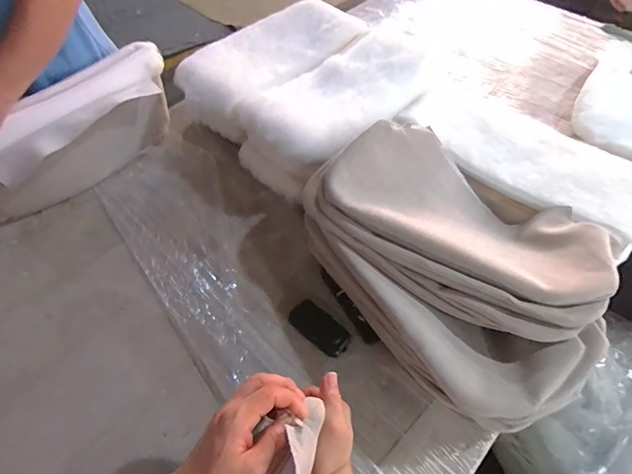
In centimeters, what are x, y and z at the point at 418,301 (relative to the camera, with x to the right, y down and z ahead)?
(14.9, 9.5, 60.3)

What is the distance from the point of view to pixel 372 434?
1.981ft

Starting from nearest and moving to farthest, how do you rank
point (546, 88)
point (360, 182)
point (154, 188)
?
1. point (360, 182)
2. point (154, 188)
3. point (546, 88)

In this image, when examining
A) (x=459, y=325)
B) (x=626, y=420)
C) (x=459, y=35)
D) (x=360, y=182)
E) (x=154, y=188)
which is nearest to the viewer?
(x=459, y=325)

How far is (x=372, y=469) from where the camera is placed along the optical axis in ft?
1.897

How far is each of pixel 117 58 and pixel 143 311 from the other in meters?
0.516

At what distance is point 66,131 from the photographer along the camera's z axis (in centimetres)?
74.3

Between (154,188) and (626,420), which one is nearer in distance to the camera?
(154,188)

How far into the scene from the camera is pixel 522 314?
1.832 feet

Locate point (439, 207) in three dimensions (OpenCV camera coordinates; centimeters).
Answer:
(21.8, -5.1, 73.0)

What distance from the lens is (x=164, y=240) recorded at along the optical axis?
30.35 inches

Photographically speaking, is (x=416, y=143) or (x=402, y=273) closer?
(x=402, y=273)

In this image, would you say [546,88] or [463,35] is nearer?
[546,88]

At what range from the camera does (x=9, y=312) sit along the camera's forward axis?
26.10 inches

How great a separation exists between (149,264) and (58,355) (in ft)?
0.672

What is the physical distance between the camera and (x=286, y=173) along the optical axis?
78.6 centimetres

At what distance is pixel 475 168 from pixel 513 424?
1.430 feet

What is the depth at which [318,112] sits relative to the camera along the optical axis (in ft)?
2.519

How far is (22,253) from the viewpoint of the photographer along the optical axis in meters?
0.753

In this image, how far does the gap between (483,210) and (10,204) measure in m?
0.910

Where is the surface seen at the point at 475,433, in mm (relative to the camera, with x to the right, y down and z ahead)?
(240, 298, 629)

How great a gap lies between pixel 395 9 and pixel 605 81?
28.05 inches

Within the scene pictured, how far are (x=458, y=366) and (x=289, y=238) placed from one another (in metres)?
0.386
